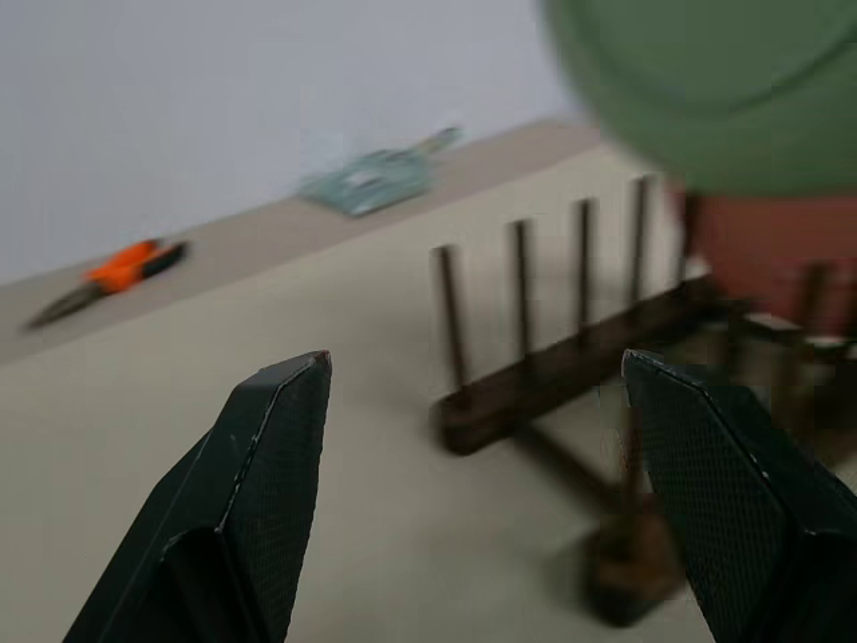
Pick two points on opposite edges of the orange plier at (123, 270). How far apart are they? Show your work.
Real size ~ 12.6 cm
Endpoints: (41, 311), (178, 243)
Size in the image = sqrt((178 - 41)**2 + (311 - 243)**2) = 153 px
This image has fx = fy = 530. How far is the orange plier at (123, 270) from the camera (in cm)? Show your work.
Distance = focal length * real size / size in the image = 530 * 12.6 / 153 = 43.6 cm
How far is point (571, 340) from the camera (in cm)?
27.7
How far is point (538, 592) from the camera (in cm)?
17.7
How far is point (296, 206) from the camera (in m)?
0.604
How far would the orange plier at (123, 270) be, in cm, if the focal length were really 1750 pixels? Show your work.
Distance = focal length * real size / size in the image = 1750 * 12.6 / 153 = 144.1 cm
